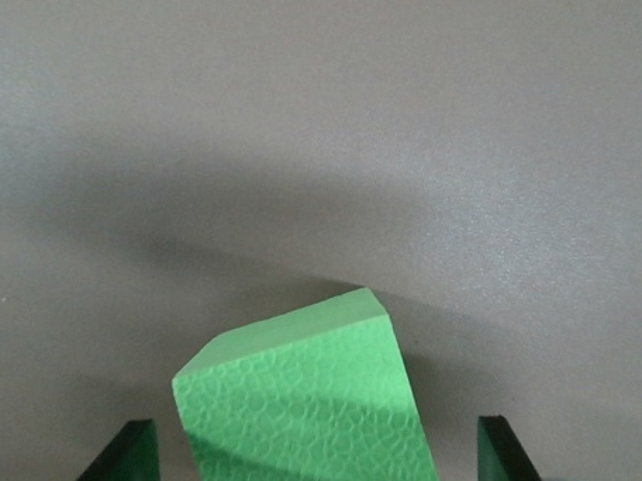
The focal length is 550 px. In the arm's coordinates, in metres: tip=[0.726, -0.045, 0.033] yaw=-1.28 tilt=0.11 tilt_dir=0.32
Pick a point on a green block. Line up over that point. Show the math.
Green block: pixel (310, 443)
Where the gripper would land: (319, 425)
Error right in the picture: about -0.001 m
Error up in the picture: about 0.004 m
Picture right, in the arm's axes = (cos(yaw), sin(yaw)) = (cos(-1.28), sin(-1.28)) = (0.287, -0.958)
Picture up, in the arm's axes = (-sin(yaw), cos(yaw)) = (0.958, 0.287)
Move = error right * picture right + error up * picture up = -0.001 * (0.287, -0.958) + 0.004 * (0.958, 0.287) = (0.004, 0.002) m
New position = tip + move = (0.726, -0.045) + (0.004, 0.002) = (0.730, -0.043) m
Distance to move = sqrt(0.004^2 + 0.002^2) = 0.004 m
Lined up before the move (within 0.02 m)? 0.004 < 0.02, so yes
